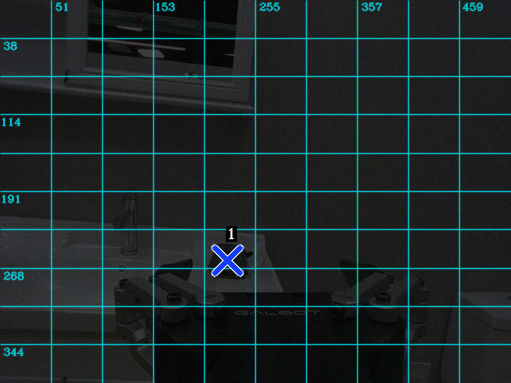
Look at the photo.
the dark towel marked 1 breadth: 99 millimeters
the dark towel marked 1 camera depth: 812 millimeters
